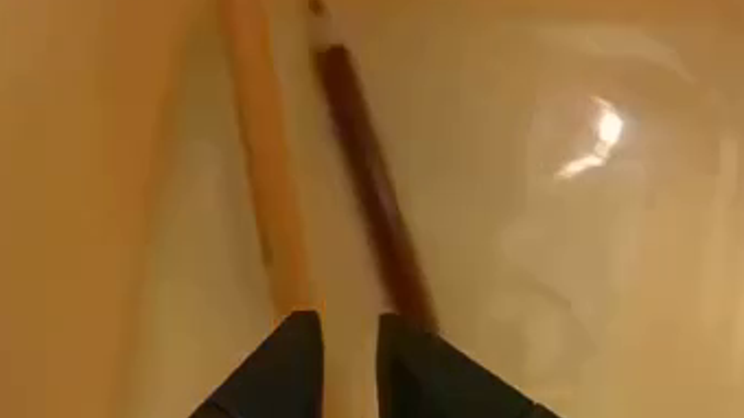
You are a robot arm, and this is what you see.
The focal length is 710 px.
Relative to where the gripper currently aims, the dark thin pencil at pixel (362, 152) lies 0.003 metres right and 0.020 metres up.
